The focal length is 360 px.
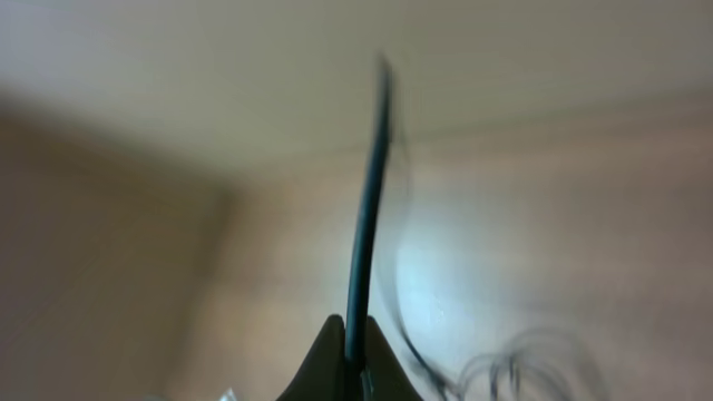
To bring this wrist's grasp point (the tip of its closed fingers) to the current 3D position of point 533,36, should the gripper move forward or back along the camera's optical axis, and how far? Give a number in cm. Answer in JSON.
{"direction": "forward", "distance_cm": 23.1}

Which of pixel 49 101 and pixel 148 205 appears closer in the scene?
pixel 49 101

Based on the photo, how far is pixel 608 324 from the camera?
14.45 inches

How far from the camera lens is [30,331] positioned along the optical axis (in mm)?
716

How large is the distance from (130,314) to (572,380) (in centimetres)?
88.6

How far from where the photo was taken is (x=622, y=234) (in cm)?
38.7

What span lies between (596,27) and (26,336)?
1.035 metres

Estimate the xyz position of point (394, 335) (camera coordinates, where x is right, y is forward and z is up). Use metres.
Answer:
(0.061, 0.522, -0.197)

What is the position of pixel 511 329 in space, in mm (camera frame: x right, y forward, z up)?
(188, 425, -153)

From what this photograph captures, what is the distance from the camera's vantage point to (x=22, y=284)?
715 mm

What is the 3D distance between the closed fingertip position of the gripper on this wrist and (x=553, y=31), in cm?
33.8

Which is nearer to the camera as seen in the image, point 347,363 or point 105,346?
point 347,363

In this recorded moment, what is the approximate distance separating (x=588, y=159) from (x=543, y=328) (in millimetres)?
209

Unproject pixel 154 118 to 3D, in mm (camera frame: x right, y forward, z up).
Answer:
(-372, 673, 152)

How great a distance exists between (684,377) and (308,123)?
20.68 inches

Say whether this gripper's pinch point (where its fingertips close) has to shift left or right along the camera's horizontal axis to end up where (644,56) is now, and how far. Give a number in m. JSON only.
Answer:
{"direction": "right", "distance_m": 0.262}

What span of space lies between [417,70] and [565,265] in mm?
280

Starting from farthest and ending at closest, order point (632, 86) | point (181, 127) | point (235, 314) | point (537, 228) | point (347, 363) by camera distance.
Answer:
point (235, 314) > point (181, 127) > point (537, 228) > point (632, 86) > point (347, 363)

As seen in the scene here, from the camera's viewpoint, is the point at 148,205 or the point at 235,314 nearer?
the point at 235,314

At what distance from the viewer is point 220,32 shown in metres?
0.411

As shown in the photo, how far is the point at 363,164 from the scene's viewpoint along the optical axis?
0.671 meters

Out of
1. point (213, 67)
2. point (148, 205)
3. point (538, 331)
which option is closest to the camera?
point (538, 331)

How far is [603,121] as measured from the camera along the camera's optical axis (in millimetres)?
420

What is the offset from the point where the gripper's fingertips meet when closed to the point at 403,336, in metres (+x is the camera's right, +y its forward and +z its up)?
(0.073, 0.418, -0.160)

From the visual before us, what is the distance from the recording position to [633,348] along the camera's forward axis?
34.8 centimetres

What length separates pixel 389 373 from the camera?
62 mm

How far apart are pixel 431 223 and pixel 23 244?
80.2cm
